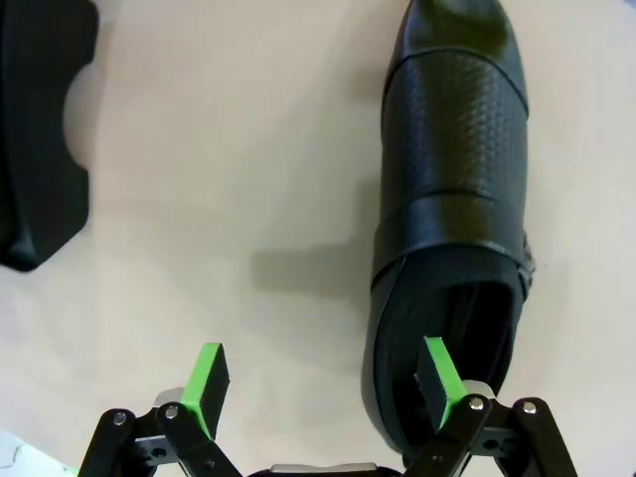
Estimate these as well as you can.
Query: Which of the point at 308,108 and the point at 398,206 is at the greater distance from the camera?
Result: point at 308,108
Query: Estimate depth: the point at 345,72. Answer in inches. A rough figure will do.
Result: 8
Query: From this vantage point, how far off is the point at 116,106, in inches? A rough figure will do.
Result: 8
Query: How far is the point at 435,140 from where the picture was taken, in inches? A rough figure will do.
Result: 6
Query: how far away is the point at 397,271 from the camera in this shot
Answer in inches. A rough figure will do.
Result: 5
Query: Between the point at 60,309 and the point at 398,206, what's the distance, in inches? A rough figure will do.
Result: 12
